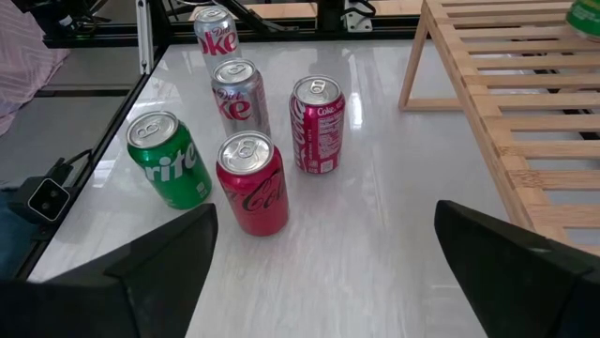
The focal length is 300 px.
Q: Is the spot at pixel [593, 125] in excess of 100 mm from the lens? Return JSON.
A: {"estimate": true}
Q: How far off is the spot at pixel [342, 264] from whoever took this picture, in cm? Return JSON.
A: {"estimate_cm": 34.3}
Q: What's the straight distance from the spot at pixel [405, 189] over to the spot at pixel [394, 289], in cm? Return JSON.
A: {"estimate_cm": 13.6}
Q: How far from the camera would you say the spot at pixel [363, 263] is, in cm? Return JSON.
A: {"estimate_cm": 34.3}
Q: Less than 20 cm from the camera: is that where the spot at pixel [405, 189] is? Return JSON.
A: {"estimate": false}
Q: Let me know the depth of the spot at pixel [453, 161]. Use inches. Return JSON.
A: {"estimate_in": 16.8}
